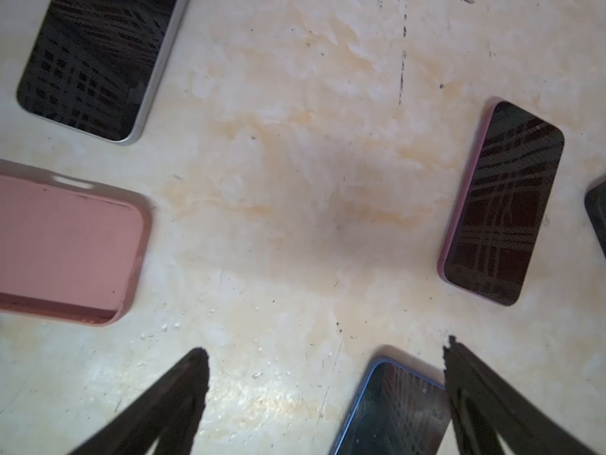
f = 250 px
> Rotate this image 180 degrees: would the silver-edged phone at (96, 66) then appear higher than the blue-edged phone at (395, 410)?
no
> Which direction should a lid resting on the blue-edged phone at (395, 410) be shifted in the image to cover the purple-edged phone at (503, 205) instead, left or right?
right
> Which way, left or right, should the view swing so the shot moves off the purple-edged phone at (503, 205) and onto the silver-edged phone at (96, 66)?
left
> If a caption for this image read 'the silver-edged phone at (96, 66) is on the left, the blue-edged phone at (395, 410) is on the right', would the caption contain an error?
no
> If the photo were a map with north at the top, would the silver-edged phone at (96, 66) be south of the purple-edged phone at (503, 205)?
no
